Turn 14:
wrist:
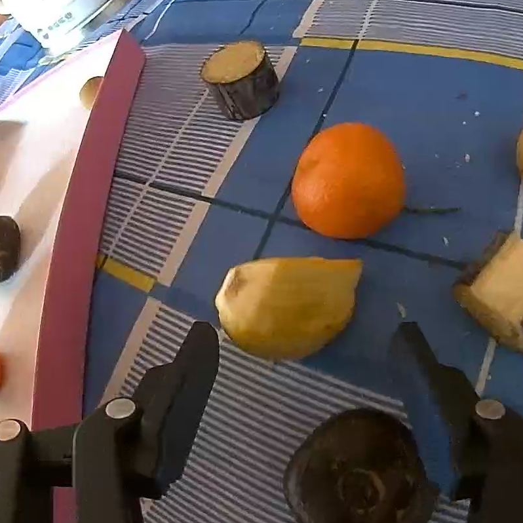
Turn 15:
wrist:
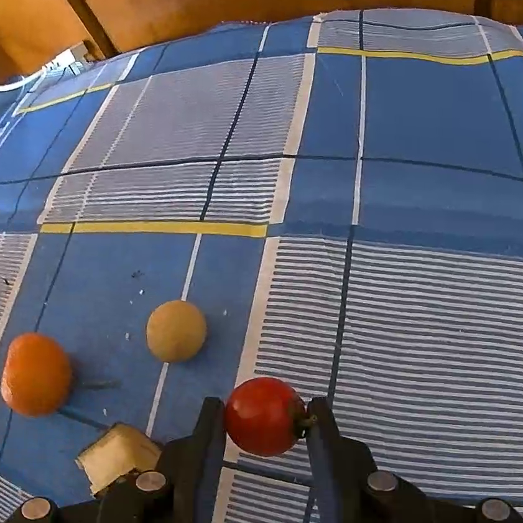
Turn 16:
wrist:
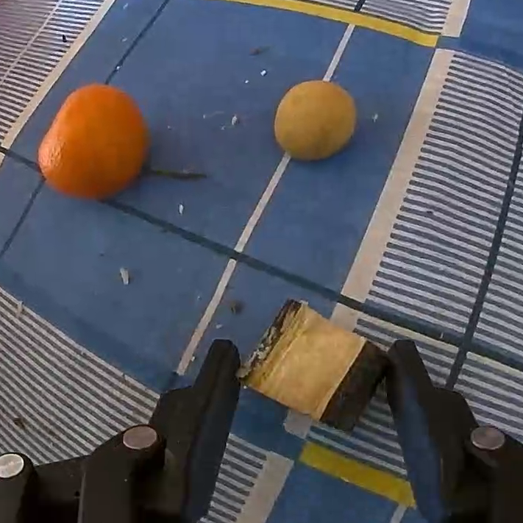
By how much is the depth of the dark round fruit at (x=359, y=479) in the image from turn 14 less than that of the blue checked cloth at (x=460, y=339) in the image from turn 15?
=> 4.9 centimetres.
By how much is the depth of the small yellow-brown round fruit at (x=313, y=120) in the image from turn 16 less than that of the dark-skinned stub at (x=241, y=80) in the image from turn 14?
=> 4.0 centimetres.
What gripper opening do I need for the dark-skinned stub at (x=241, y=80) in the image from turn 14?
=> Around 3.4 centimetres.
